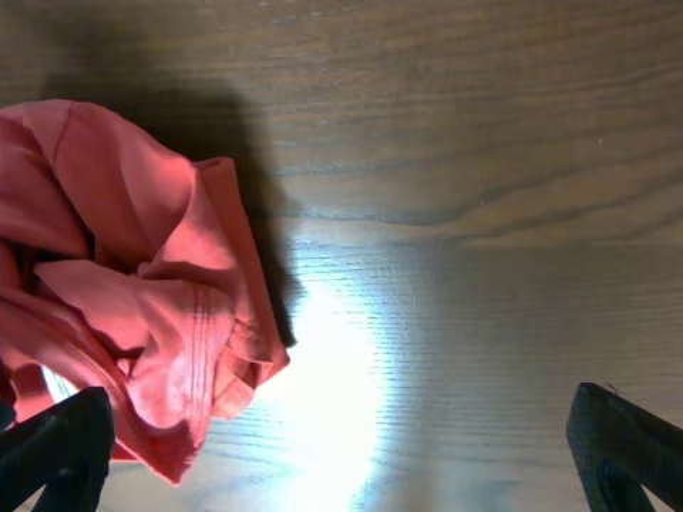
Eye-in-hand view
- Horizontal alignment with the coral cloth at pixel (83, 269) requires moving which way, left or right? Return JSON.
- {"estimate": "left"}
